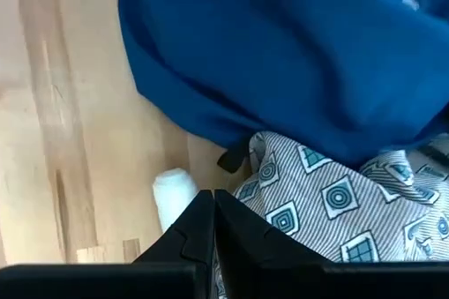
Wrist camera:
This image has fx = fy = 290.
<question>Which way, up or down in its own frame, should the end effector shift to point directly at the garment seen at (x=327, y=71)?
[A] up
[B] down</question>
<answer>A</answer>
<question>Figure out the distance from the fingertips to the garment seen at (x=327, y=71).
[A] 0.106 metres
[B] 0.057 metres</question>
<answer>A</answer>
